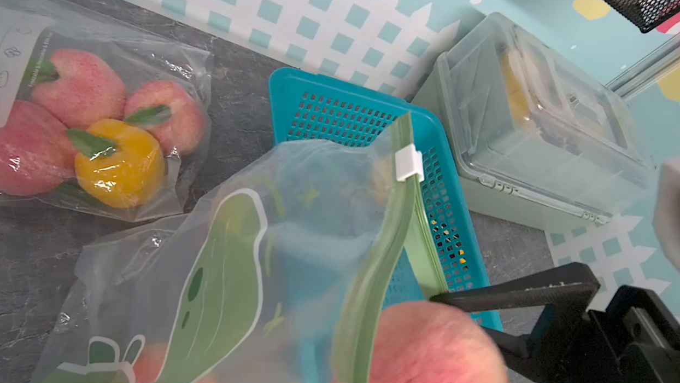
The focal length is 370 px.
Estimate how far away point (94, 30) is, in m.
0.425
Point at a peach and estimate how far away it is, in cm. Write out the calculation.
Location: (19, 156)
Edges: (4, 125), (45, 191)
Span in the image = √((45 − 4)² + (191 − 125)²) = 78 px
Actual span ≈ 6.9 cm
Distance = focal length × actual span / span in the image = 370 × 6.9 / 78 = 32.7 cm
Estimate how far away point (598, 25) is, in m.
0.626
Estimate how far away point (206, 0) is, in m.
0.519
